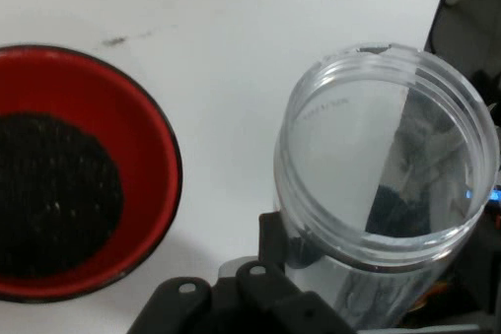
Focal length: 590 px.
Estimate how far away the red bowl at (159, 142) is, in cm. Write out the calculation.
True size ≈ 14.9 cm
Opposite edges: (69, 50), (69, 298)
Apparent size = 298 - 50 = 248 px
Distance = focal length * true size / apparent size = 590 * 14.9 / 248 = 35.4 cm
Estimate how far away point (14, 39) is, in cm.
41.8
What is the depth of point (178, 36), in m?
0.470
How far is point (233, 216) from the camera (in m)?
0.436
